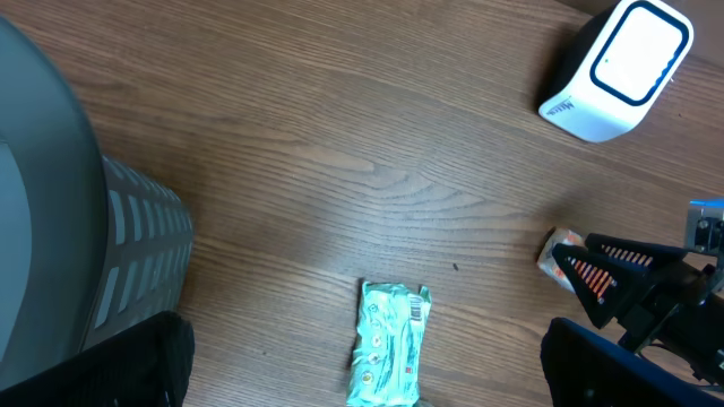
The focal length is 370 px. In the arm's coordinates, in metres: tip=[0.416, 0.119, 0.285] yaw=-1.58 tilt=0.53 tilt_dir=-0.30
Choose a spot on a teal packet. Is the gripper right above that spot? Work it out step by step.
Teal packet: pixel (393, 306)
Where the gripper would land: (315, 250)
Error right in the picture ≈ 0.078 m
Error up in the picture ≈ -0.056 m
Picture right, in the arm's axes = (cos(yaw), sin(yaw)) = (cos(-1.58), sin(-1.58)) = (-0.009, -1.000)
Picture up, in the arm's axes = (-sin(yaw), cos(yaw)) = (1.000, -0.009)
Move = error right × picture right + error up × picture up = 0.078 × (-0.009, -1.000) + (-0.056) × (1.000, -0.009) = (-0.057, -0.077) m
Target = tip + move = (0.416, 0.119) + (-0.057, -0.077) = (0.359, 0.042) m
Length of the move = √((-0.057)² + (-0.077)²) = 0.096 m
Lined up (within 0.02 m)? 0.096 ≥ 0.02, so no
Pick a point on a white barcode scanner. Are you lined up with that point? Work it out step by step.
White barcode scanner: pixel (631, 44)
Where the gripper would land: (315, 250)
Error right in the picture ≈ 0.300 m
Error up in the picture ≈ 0.206 m
Picture right, in the arm's axes = (cos(yaw), sin(yaw)) = (cos(-1.58), sin(-1.58)) = (-0.009, -1.000)
Picture up, in the arm's axes = (-sin(yaw), cos(yaw)) = (1.000, -0.009)
Move = error right × picture right + error up × picture up = 0.300 × (-0.009, -1.000) + 0.206 × (1.000, -0.009) = (0.203, -0.302) m
Target = tip + move = (0.416, 0.119) + (0.203, -0.302) = (0.619, -0.183) m
Length of the move = √(0.203² + (-0.302)²) = 0.364 m
Lined up (within 0.02 m)? 0.364 ≥ 0.02, so no
